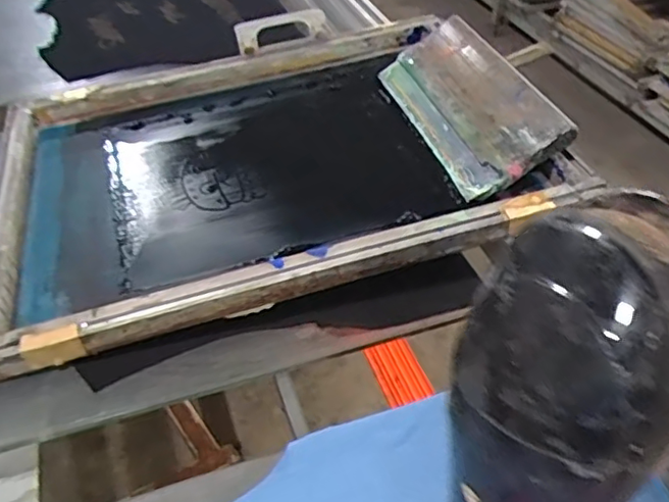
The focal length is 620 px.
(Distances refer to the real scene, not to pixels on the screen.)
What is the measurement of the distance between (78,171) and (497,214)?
0.421m

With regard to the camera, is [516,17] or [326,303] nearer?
[326,303]

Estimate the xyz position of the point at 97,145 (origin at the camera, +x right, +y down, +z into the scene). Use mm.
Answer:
(-260, -116, 677)

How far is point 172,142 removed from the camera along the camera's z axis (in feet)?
2.196

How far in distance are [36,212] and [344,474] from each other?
1.254ft

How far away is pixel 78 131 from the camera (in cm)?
69.4

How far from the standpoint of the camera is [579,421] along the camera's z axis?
0.678ft

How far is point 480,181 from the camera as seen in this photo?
0.570 meters

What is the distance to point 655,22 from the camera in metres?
2.040

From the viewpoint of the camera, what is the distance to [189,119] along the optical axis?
69.3 centimetres

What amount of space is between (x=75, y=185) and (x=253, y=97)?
0.226 m

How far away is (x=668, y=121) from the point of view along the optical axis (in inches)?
72.99

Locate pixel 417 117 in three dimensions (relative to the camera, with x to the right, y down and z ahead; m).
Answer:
(0.089, -0.143, 0.663)

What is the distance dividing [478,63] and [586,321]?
0.502 meters

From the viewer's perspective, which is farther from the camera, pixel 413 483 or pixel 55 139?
pixel 55 139

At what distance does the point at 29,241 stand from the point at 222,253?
177 millimetres

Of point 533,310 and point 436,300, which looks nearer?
point 533,310

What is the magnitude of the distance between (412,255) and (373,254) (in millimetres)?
34

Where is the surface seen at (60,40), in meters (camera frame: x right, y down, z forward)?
(-0.371, -0.285, 0.835)

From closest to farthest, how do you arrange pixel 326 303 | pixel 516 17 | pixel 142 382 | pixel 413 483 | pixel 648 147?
1. pixel 413 483
2. pixel 142 382
3. pixel 326 303
4. pixel 648 147
5. pixel 516 17

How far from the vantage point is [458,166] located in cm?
59.5

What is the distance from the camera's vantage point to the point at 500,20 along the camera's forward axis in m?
2.352

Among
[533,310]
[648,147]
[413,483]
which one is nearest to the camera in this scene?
[533,310]
